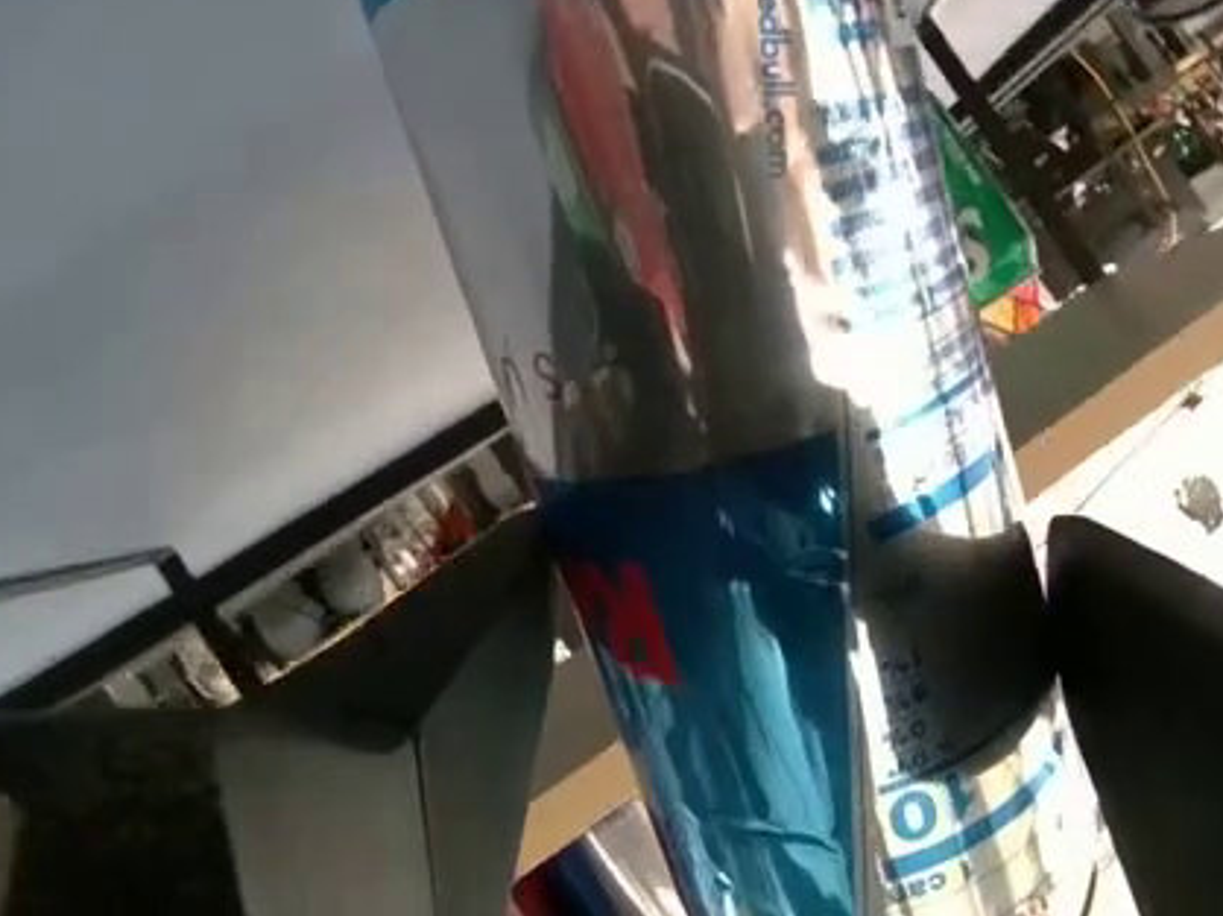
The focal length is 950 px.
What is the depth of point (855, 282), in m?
0.084
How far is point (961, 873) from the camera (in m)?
0.091
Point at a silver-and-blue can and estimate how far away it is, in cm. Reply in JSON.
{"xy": [642, 30], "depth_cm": 7.8}
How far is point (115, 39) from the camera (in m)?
0.133
